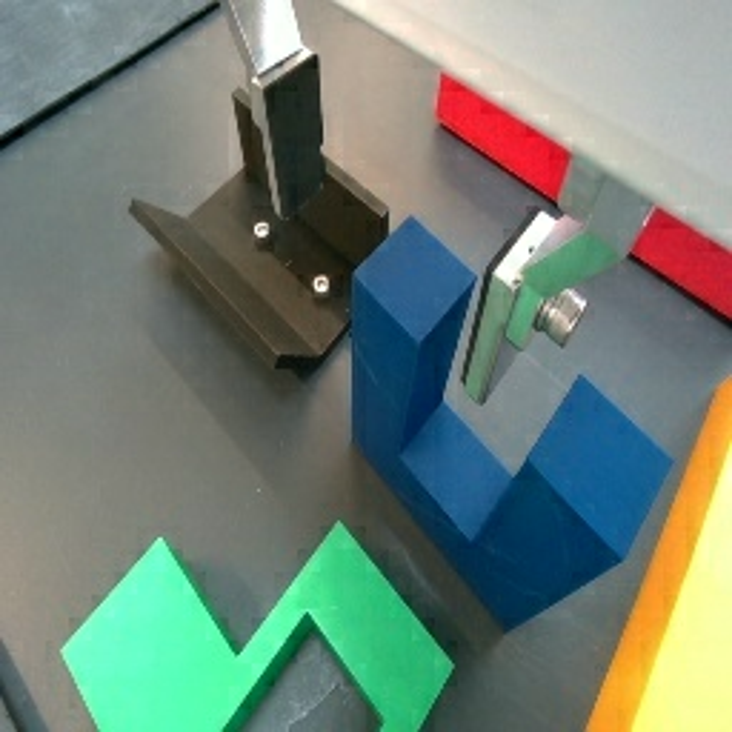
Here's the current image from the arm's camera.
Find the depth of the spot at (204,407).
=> Around 24.1 cm
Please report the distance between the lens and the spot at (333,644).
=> Around 16.9 cm
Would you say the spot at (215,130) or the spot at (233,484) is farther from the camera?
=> The spot at (215,130)
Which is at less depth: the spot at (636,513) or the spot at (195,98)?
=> The spot at (636,513)
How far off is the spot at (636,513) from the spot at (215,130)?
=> Around 32.4 cm
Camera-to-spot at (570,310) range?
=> Around 11.6 cm
